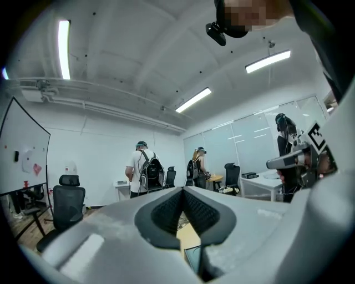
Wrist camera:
**Depth-wise, point [169, 104] or point [124, 185]: which comes first? Reply in plain English.**
Closer: point [124, 185]

**How far from the camera would you say point [177, 138] is? I need it in centimeters. Reply in plain English.**
It's about 390 cm away.

**How far off is point [133, 162] from whoever took this picture? I need it in centimeters. Reply in plain English.**
Roughly 109 cm from the viewpoint.

**What's the camera depth reading for point [125, 91]? I need it in centimeters. Reply in plain English.**
The camera is 159 cm from point [125, 91].

**What depth would a depth sensor at the camera report for point [164, 81]? I need it in centimeters. Reply in plain English.**
About 223 cm from the camera.

**Camera distance of point [187, 150]? I need it in centimeters. Reply in plain English.**
Close to 354 cm.

